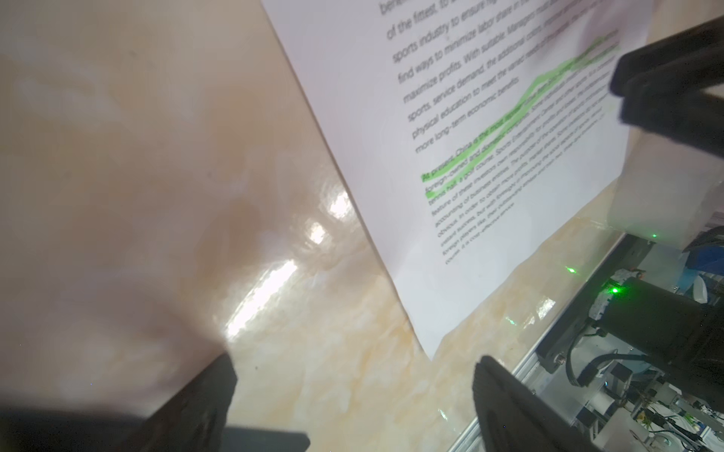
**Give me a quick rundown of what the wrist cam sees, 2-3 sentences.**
A white page of printed text with a green highlighter mark lies on a glossy, tan marbled surface with bright reflections. Dark, blurry gripper parts show at the edges of the frame. At the lower right, past the surface's edge, there's dark equipment with cables and a lit green light.

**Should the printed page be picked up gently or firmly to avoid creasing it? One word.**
Gently

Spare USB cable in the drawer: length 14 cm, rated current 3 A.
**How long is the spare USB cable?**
14 cm

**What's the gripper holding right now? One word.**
Nothing

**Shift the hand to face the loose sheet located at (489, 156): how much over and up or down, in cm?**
6.9 centimetres to the right; 6.0 centimetres up.

